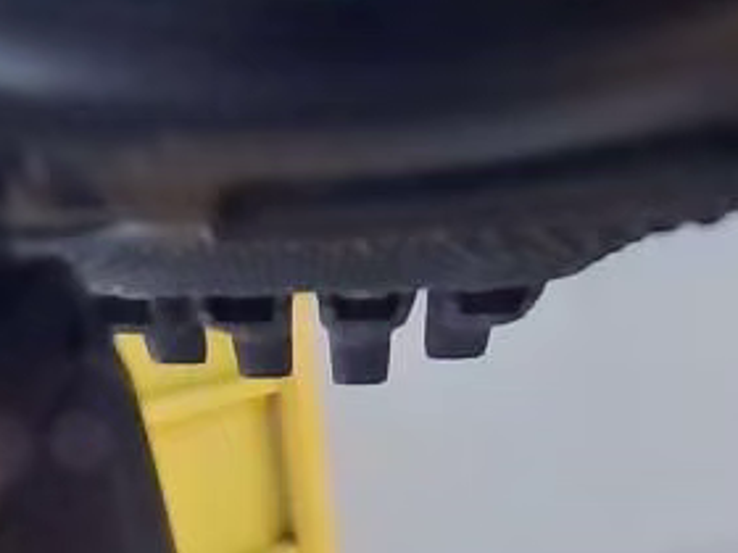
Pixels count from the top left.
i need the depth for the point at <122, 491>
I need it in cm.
About 6.4 centimeters.
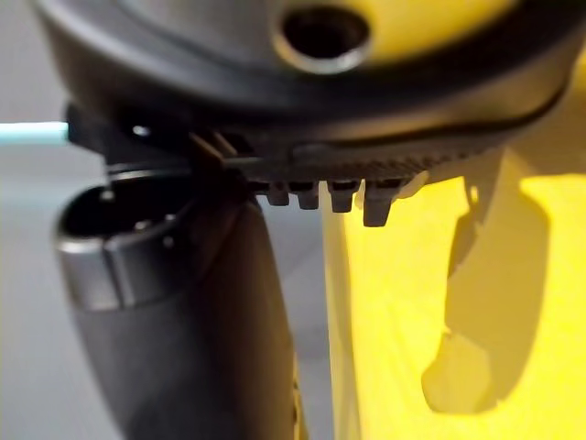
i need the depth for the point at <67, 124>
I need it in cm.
About 6.5 centimeters.
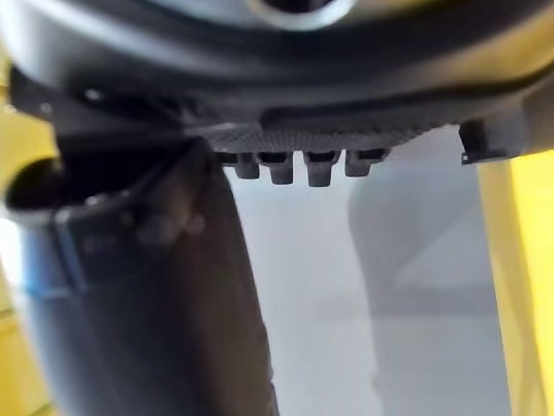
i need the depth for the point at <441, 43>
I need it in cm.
About 4.2 centimeters.
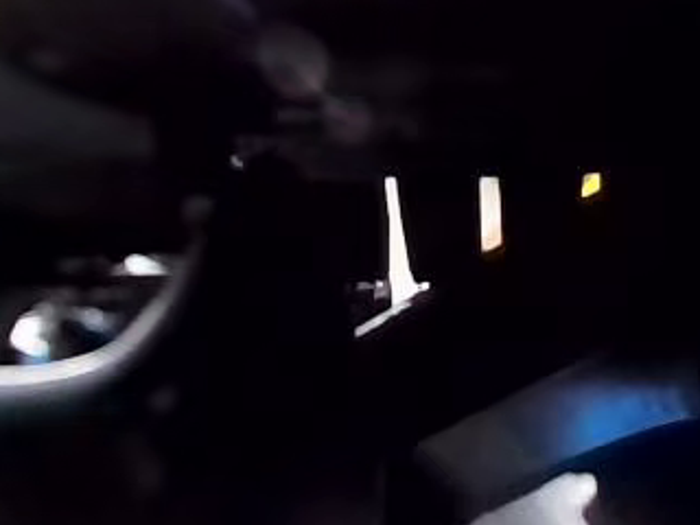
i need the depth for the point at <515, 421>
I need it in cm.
About 7.1 centimeters.
